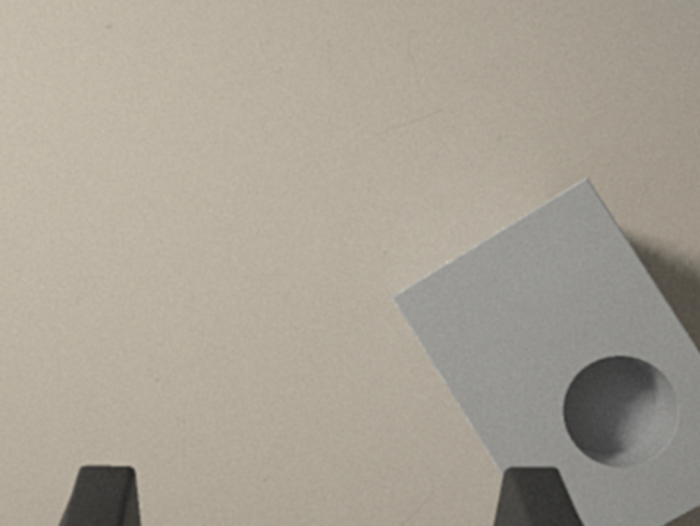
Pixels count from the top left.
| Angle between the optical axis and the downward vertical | 4° |
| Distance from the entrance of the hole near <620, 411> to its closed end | 2cm |
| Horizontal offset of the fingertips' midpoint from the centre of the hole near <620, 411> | 7cm |
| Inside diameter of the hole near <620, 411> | 3cm |
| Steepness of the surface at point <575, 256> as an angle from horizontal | 0° |
